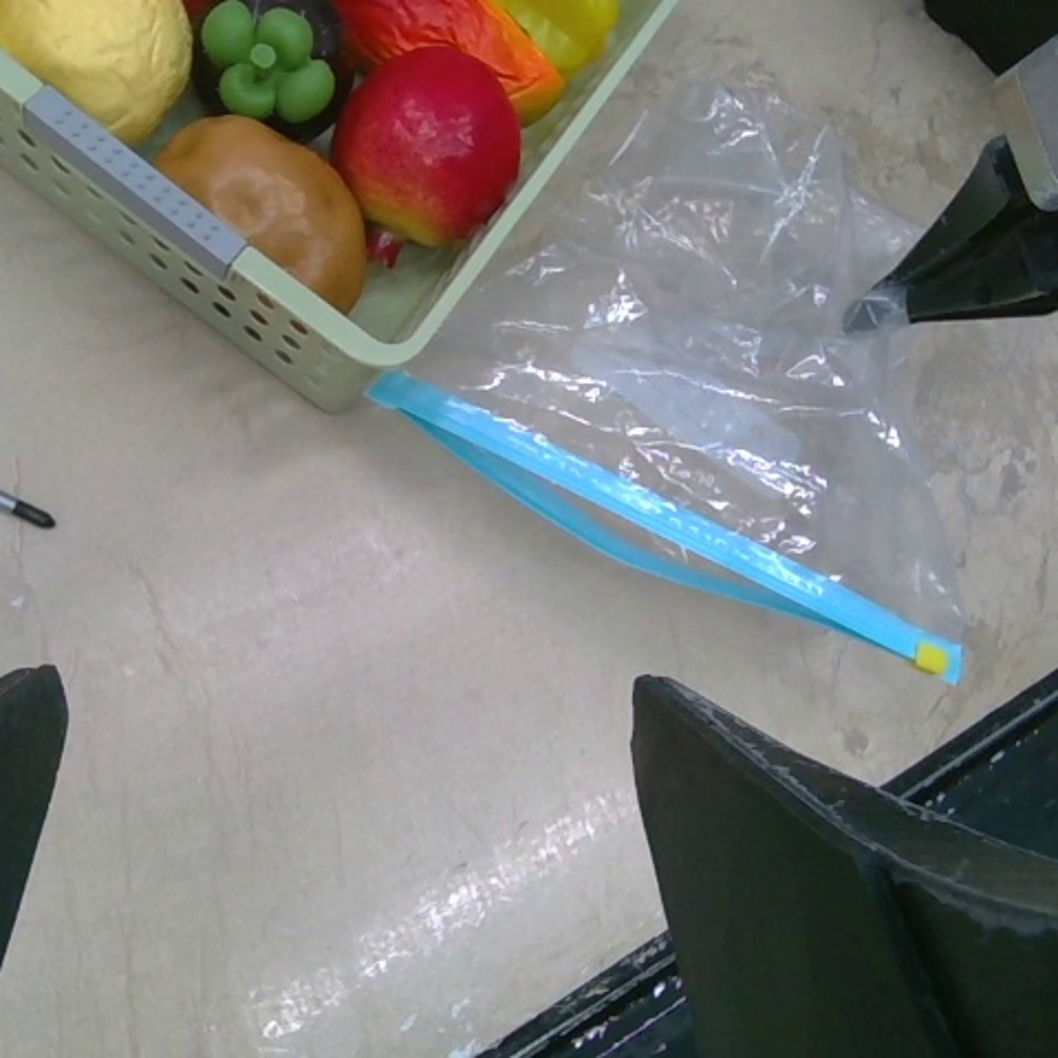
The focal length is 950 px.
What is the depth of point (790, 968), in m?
0.09
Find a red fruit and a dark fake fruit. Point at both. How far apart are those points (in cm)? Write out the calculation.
Red fruit: pixel (428, 133), depth ≈ 35.3 cm
Dark fake fruit: pixel (272, 67), depth ≈ 34.1 cm
Difference in the image plane ≈ 6.0 cm
Depth difference = 35.3 - 34.1 = 1.2 cm
Total distance = sqrt(difference in the image plane^2 + depth difference^2) = sqrt(6.0^2 + 1.2^2) = 6.1 cm
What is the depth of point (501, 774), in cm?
38.1
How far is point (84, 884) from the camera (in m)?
0.33
